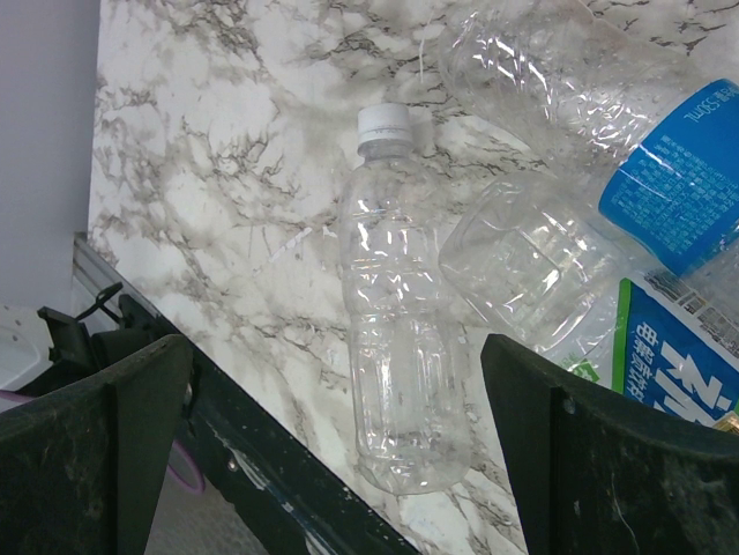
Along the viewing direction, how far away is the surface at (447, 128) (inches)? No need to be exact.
12 inches, roughly.
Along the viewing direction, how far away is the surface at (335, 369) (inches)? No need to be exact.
15 inches, roughly.
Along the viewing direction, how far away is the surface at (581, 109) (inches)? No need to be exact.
9 inches, roughly.
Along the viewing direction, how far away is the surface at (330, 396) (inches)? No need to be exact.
15 inches, roughly.
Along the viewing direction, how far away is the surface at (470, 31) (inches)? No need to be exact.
11 inches, roughly.
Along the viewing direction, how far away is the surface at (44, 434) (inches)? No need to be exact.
3 inches, roughly.
